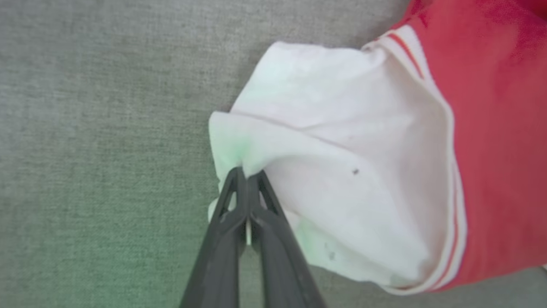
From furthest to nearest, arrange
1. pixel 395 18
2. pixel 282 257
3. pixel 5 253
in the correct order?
1. pixel 395 18
2. pixel 5 253
3. pixel 282 257

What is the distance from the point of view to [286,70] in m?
0.110

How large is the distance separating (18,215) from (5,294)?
32 mm

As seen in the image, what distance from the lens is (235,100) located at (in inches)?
4.27

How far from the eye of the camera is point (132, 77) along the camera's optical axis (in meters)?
0.095

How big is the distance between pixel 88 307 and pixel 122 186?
52 millimetres

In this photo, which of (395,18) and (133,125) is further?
(395,18)

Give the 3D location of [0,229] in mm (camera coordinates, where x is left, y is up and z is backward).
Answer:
(100, -28, -87)

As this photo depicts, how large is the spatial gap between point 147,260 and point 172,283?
1.5 centimetres

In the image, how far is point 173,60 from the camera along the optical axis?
0.325ft

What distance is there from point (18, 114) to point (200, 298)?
0.093m

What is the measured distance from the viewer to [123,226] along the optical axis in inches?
3.96

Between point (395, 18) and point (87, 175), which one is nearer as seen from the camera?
point (87, 175)

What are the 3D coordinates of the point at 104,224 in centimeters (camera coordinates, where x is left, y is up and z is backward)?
(6.5, -2.7, -9.8)

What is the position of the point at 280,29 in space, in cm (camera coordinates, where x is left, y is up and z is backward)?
(-0.3, 5.4, -11.2)

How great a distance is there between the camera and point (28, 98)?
0.085 meters

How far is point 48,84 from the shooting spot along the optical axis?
86 millimetres

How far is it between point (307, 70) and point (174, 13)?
59mm

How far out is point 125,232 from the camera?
0.101 meters

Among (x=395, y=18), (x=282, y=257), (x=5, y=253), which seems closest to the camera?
(x=282, y=257)

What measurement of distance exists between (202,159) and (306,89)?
5.2 centimetres

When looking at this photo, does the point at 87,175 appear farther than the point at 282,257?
Yes

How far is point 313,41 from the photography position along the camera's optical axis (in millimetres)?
117
